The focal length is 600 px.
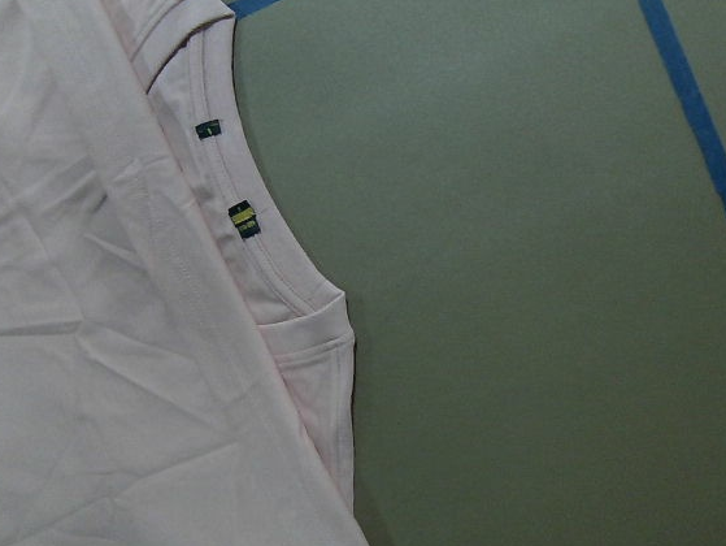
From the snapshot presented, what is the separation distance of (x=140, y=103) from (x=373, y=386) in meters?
0.187

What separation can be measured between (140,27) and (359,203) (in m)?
0.147

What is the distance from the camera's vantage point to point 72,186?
0.322 m

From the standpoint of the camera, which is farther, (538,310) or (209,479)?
(209,479)

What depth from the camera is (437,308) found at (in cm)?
29.4

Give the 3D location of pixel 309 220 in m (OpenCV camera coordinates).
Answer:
(-0.027, -0.027, 0.304)

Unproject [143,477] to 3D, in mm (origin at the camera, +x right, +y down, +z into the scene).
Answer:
(-115, 107, 321)

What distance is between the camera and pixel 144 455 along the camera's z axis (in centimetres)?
32.1

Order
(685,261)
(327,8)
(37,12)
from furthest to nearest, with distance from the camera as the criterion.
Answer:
(37,12)
(327,8)
(685,261)

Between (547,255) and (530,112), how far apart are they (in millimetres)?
69

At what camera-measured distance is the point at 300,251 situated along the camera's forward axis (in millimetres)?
304

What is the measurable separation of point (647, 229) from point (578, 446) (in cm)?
10.7

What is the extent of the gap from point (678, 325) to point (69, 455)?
0.317 m

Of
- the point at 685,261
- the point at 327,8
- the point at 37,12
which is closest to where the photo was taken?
the point at 685,261

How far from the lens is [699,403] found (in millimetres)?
274

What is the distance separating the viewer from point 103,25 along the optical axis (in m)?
0.311

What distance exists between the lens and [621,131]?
276 millimetres

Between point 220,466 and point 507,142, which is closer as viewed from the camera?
point 507,142

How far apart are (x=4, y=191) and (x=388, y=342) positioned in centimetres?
22.4

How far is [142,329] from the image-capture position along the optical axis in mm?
319

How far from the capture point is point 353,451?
11.93 inches

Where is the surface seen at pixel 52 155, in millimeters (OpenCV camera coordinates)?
(-166, -63, 324)

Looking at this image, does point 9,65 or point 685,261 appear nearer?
point 685,261
